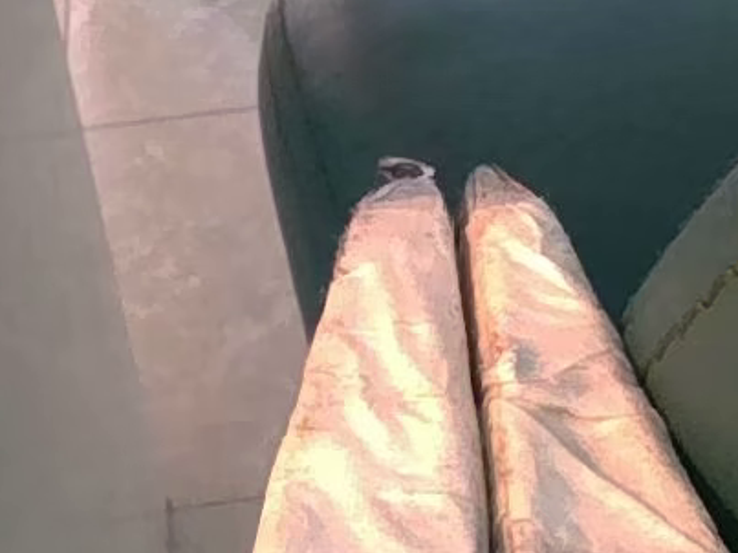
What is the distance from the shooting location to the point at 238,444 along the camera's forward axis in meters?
1.088

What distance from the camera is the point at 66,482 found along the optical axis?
54.6 centimetres

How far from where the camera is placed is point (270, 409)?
1115 mm

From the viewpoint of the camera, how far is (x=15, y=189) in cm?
50.7

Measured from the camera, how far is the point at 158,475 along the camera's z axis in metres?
1.025

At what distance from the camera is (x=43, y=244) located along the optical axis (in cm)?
56.7

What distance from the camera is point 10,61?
543 millimetres

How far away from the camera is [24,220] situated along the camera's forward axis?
518 mm

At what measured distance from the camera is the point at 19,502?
1.438ft
